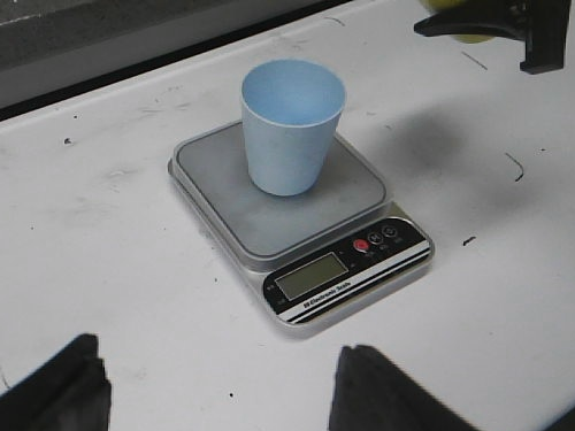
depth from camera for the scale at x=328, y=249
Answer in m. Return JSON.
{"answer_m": 0.437}
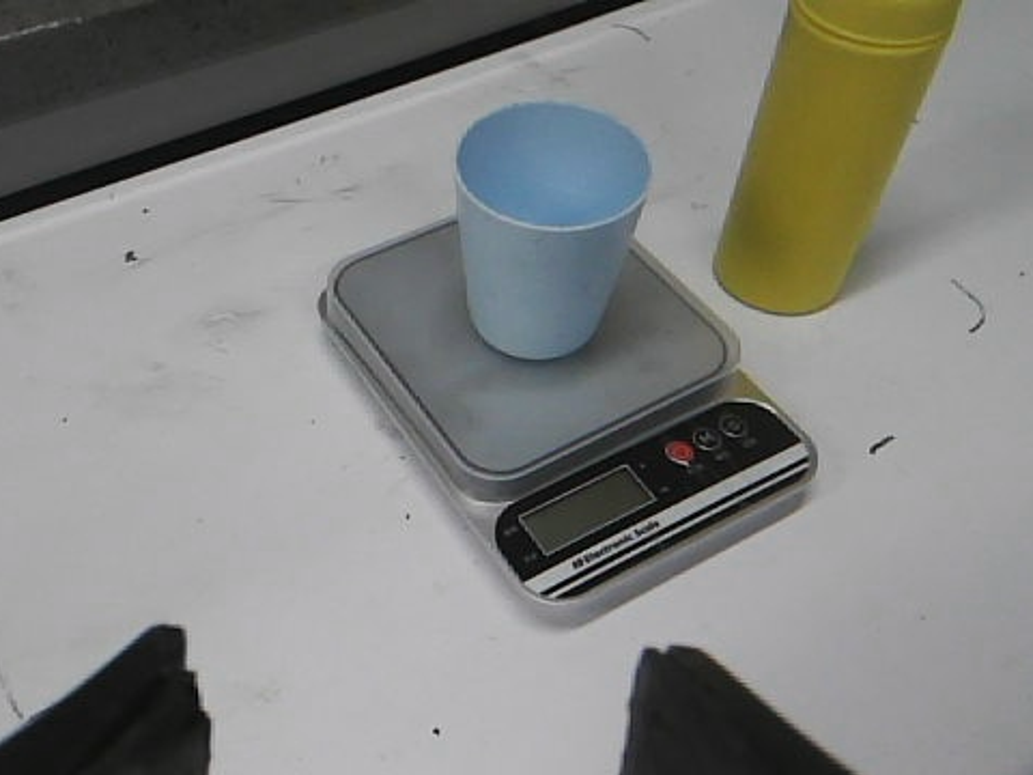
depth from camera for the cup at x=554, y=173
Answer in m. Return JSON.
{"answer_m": 0.436}
